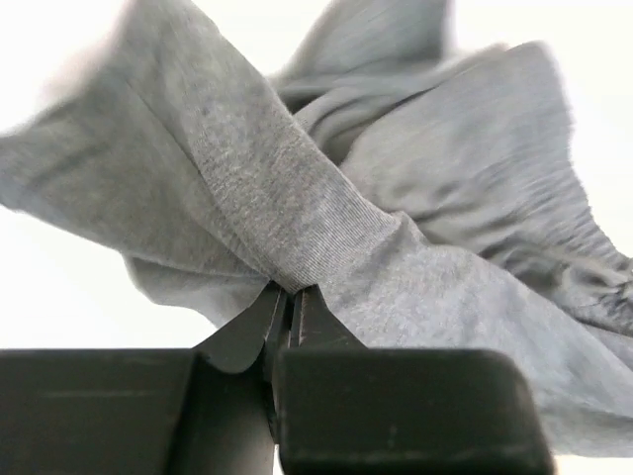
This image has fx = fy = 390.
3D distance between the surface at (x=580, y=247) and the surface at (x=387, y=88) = 17.6 cm.
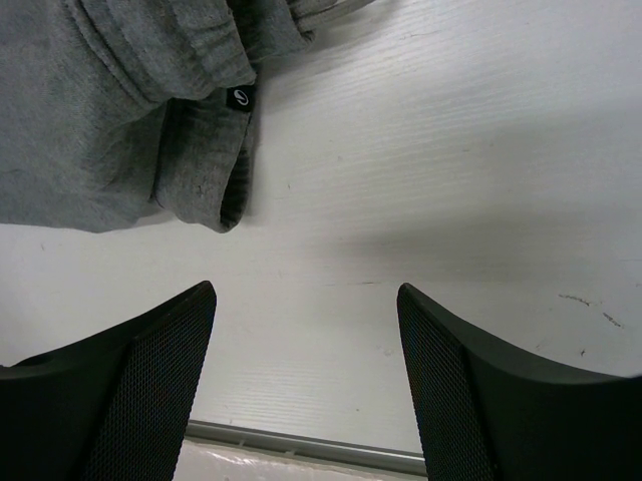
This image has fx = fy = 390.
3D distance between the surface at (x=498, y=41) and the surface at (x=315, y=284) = 16.9 cm.
